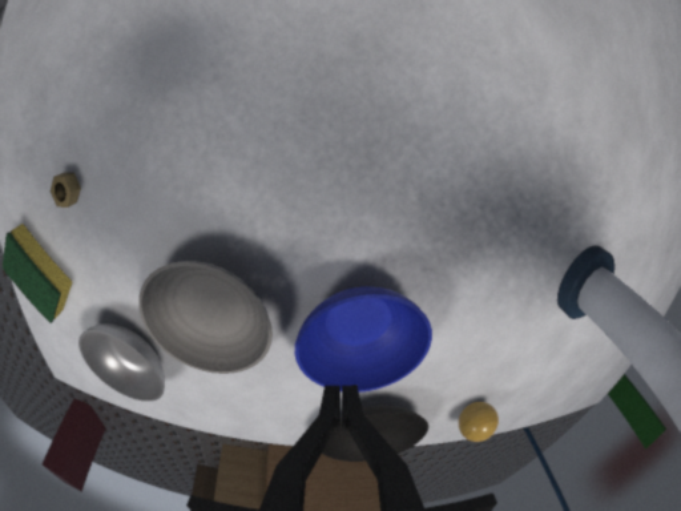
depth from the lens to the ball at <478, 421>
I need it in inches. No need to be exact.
11 inches
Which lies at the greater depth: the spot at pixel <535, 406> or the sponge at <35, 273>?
the spot at pixel <535, 406>
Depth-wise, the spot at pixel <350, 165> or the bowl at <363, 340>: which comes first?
the spot at pixel <350, 165>
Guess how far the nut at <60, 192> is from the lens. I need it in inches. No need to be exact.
6 inches
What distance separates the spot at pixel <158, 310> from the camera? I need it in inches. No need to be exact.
8 inches
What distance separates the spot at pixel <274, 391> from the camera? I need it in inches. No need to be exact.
11 inches
